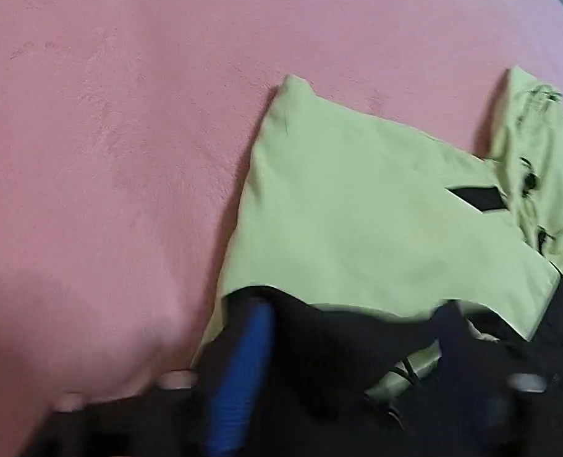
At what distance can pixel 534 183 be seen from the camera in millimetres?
328

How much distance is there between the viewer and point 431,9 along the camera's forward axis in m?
0.393

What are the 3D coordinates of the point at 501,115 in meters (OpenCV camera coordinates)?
(0.227, -0.119, 0.336)

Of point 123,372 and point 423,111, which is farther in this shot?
point 423,111

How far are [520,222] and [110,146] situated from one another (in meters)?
0.350

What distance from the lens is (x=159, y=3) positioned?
23.3 cm

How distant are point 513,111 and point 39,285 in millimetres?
438

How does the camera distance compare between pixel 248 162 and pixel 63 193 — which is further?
pixel 248 162

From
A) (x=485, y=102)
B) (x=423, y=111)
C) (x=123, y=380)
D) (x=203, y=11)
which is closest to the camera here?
(x=123, y=380)

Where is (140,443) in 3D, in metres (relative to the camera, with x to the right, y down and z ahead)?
(-0.029, 0.041, 0.062)

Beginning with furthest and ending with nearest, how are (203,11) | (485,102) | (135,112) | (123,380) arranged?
(485,102), (203,11), (135,112), (123,380)

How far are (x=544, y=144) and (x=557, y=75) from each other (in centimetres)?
35.5

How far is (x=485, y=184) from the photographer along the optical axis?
0.985 ft

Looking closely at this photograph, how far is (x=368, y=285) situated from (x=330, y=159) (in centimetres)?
8.5

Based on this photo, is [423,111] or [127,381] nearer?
[127,381]

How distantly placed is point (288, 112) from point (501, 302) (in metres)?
0.218

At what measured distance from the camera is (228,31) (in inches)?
9.88

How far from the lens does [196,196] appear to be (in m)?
0.209

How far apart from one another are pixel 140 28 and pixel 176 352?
20.6cm

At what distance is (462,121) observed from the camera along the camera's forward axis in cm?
33.8

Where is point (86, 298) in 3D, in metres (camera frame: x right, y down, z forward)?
(-0.097, 0.034, 0.168)

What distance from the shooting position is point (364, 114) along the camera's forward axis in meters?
0.277

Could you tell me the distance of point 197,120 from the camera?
0.222m
